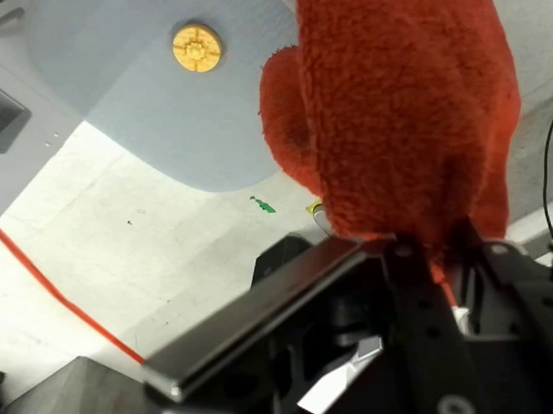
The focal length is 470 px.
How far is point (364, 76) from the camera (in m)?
0.138
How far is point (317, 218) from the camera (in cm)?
150.8
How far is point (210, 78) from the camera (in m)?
0.775
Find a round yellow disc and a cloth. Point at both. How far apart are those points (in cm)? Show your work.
Round yellow disc: at (196, 43), depth ≈ 72.6 cm
Cloth: at (390, 99), depth ≈ 13.8 cm
Offset across the image ≈ 30.9 cm
Depth offset = 72.6 − 13.8 = 58.8 cm
Distance = √(offset across the image² + depth offset²) = √(30.9² + 58.8²) = 66.4 cm
